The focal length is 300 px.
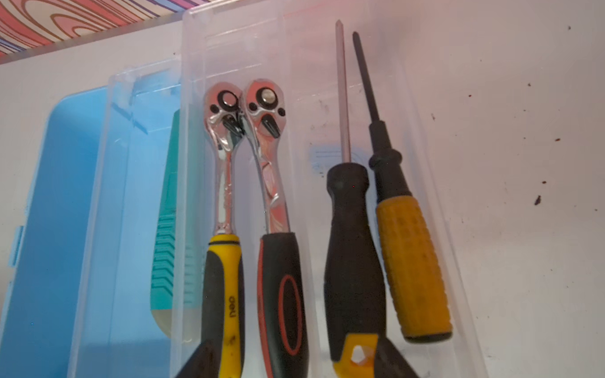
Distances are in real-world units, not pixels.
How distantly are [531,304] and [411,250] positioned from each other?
0.159 metres

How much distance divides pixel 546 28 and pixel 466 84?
8.6 cm

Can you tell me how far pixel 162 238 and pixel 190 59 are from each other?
111 millimetres

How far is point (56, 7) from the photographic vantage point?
16.04 inches

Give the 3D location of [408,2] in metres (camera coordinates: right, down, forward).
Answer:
(0.111, -0.186, 0.321)

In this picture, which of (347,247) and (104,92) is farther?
(104,92)

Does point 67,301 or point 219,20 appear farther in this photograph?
point 67,301

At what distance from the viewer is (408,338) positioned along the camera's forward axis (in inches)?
4.76

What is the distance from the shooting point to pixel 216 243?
14.6cm

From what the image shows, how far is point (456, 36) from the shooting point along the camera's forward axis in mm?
297

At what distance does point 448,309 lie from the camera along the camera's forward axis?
0.127m

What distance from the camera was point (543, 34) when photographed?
28.0 cm

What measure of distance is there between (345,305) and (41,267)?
27.6cm

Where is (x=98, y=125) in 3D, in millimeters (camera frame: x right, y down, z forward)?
(-221, -64, 313)

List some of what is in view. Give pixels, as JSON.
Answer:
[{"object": "clear tray", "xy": [309, 56]}]

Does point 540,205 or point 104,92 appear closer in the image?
point 540,205

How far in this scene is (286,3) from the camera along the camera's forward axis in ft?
0.630

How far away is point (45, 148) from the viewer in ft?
0.872
